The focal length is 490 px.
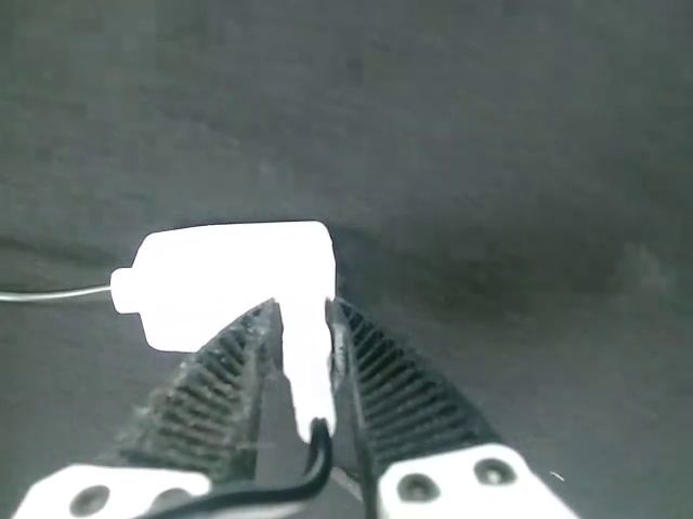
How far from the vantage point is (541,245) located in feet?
0.412

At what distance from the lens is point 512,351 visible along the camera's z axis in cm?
14.3

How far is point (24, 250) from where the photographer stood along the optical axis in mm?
137

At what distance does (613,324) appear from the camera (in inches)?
5.36

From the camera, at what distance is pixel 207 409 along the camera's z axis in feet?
0.300

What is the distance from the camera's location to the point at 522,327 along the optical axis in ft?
0.454

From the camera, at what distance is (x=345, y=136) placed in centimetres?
11.5

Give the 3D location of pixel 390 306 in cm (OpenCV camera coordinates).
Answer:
(1.4, 1.5, 13.8)

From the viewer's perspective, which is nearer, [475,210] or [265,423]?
[475,210]

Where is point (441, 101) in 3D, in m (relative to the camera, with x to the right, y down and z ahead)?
(0.022, -0.034, 0.109)

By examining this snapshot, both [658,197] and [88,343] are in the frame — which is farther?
[88,343]

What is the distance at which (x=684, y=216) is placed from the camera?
0.393 ft

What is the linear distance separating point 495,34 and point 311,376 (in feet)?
0.287

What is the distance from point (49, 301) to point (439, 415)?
118 mm

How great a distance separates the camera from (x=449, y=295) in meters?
0.135

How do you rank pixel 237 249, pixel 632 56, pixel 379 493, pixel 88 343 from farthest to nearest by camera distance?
pixel 88 343, pixel 237 249, pixel 632 56, pixel 379 493

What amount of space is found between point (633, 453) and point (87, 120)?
0.620 ft

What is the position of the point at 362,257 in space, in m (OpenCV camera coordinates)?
(0.006, 0.001, 0.130)

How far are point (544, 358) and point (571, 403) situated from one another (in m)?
0.021

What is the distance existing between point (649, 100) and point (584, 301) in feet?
0.174

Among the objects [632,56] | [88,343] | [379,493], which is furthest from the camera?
[88,343]
